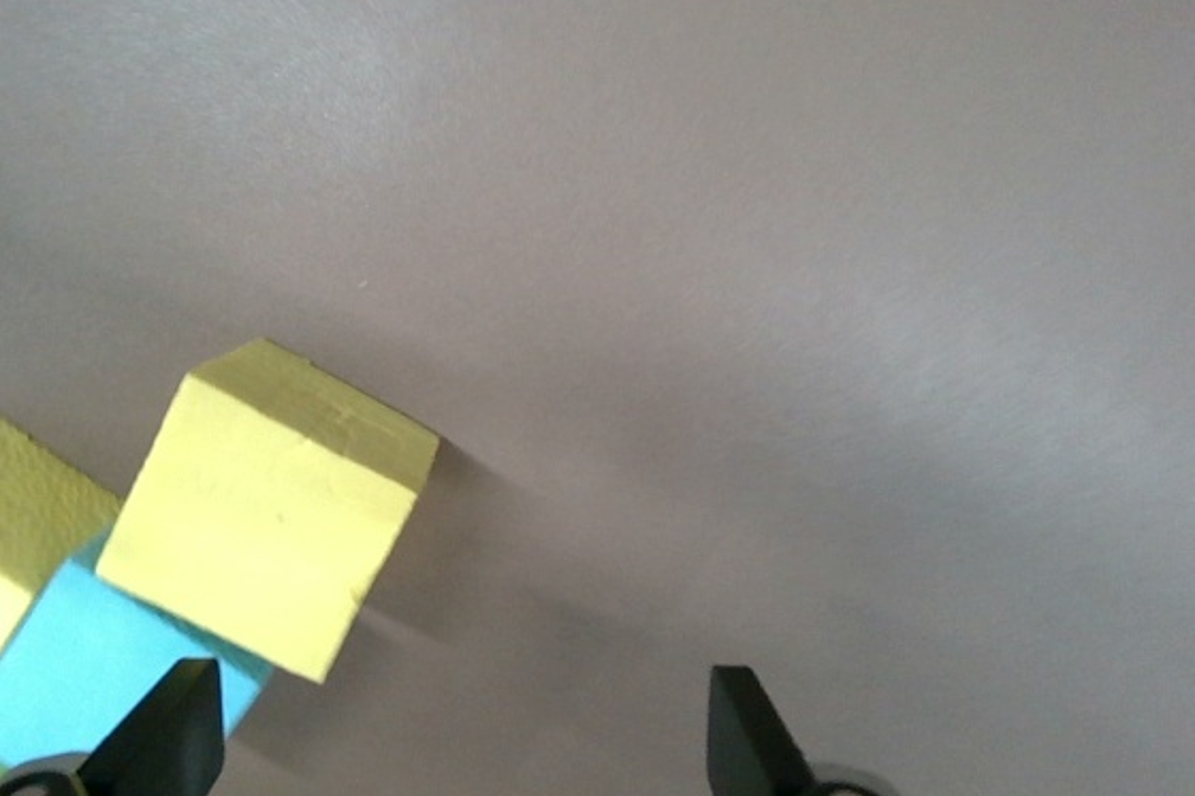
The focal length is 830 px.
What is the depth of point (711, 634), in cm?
27.2
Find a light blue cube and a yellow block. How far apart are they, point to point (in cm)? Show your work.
Light blue cube: pixel (92, 647), depth ≈ 21.0 cm
Yellow block: pixel (278, 487), depth ≈ 20.1 cm
Offset in the image plane ≈ 6.6 cm
Depth offset = 21.0 - 20.1 = 0.9 cm
Distance = √(offset in the image plane² + depth offset²) = √(6.6² + 0.9²) = 6.7 cm
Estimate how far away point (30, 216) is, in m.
0.246
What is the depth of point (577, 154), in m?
0.241
